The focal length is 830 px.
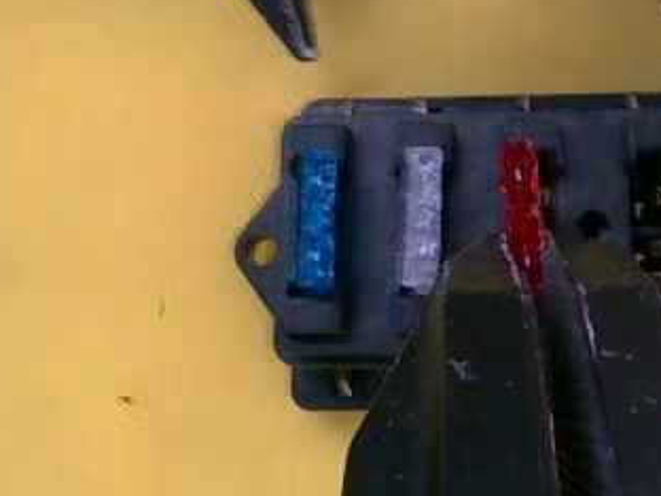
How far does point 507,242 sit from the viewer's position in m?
0.10

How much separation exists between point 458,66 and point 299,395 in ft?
0.20

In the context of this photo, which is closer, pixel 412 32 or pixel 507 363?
pixel 507 363

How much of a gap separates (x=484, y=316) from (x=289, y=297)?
0.167 ft

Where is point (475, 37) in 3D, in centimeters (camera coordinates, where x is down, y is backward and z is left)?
(-3.8, -14.4, -2.6)

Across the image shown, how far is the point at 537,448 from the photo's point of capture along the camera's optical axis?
61 millimetres

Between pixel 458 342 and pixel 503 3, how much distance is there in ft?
0.30

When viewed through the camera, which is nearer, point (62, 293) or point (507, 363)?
point (507, 363)

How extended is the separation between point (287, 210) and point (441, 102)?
0.03 metres

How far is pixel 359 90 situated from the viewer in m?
0.14

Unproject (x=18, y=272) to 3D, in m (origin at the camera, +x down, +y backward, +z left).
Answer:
(0.004, -0.153, 0.054)

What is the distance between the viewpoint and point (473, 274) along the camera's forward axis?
8.7 centimetres

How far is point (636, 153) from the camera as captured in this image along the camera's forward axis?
0.11 meters

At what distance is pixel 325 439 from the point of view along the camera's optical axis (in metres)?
0.14

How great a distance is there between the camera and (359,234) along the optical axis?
0.12 meters

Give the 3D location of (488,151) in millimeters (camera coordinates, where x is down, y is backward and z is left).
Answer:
(-14, -120, -23)

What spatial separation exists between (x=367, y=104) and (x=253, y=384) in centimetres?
5.0

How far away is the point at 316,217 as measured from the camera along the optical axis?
0.12m

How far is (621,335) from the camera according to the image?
0.07m
